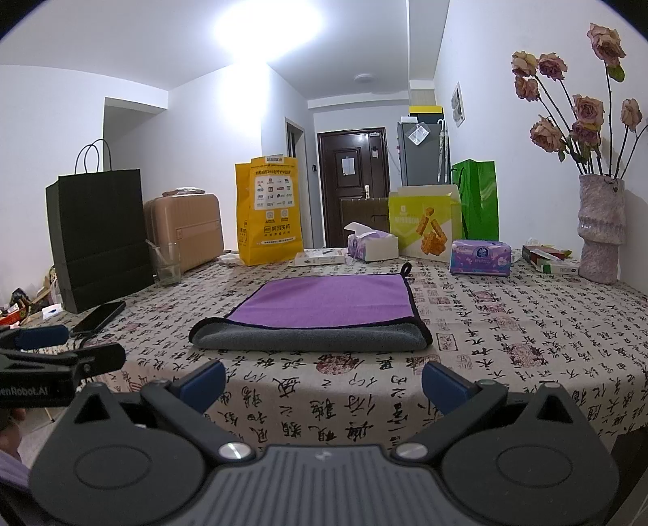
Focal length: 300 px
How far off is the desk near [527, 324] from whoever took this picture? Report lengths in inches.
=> 13.5 in
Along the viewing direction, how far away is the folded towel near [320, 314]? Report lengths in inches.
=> 17.2 in
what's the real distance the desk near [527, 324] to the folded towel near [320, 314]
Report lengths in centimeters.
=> 29.7 cm
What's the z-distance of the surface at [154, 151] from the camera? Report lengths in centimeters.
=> 312.1 cm
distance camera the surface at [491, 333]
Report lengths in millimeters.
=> 332 mm
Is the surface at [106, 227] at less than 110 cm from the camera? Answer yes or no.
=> Yes
